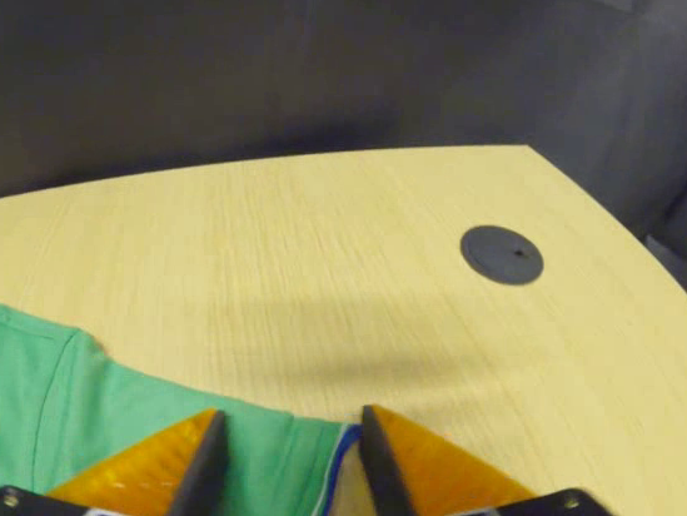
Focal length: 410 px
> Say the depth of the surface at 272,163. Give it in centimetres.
30.8
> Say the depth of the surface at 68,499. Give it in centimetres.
6.4
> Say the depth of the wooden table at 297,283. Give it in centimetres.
21.6
